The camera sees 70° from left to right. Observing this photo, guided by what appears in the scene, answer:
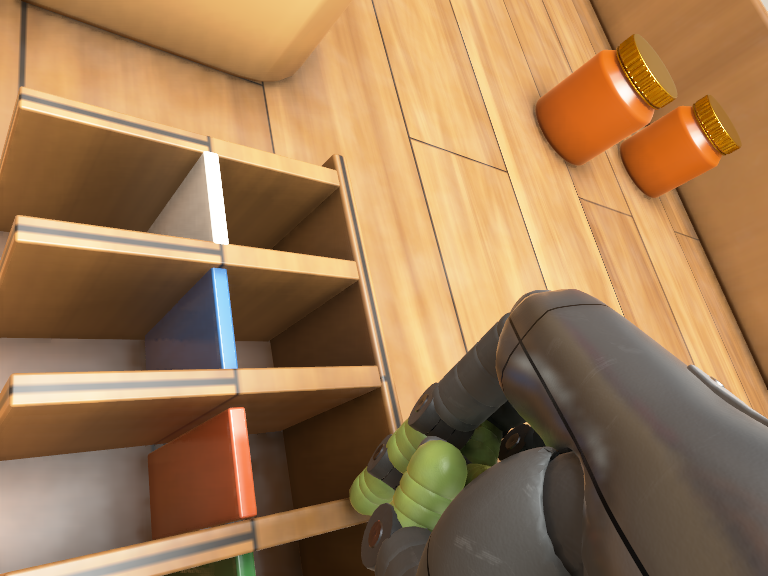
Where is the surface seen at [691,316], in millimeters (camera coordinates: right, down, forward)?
(414, 38, 733)

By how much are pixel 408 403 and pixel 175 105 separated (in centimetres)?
23.0

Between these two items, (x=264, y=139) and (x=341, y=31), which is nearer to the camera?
(x=264, y=139)

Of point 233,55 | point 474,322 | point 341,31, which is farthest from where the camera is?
point 341,31

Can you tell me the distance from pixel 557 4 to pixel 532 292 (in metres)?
0.958

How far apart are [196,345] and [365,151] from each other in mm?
263

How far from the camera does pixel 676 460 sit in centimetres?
7.6

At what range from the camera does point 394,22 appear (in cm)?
53.6

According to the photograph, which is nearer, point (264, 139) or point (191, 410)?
point (191, 410)

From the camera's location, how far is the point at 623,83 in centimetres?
59.1

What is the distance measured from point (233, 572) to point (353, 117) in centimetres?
34.6

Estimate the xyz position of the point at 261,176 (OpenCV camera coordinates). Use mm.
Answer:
(-52, -47, 230)

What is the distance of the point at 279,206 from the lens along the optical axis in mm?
255

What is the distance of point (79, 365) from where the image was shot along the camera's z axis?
0.744 feet

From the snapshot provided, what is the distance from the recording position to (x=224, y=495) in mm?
173

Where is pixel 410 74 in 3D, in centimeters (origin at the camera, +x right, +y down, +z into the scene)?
(2.5, -20.2, 51.5)

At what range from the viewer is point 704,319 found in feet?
2.496

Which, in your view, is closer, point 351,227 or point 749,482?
point 749,482

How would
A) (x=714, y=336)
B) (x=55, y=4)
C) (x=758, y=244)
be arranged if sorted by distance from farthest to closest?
(x=758, y=244) > (x=714, y=336) > (x=55, y=4)

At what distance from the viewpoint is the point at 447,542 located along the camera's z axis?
0.329 feet

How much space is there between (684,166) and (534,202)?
1.077ft

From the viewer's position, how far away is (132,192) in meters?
0.222

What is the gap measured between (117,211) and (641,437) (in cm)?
22.0
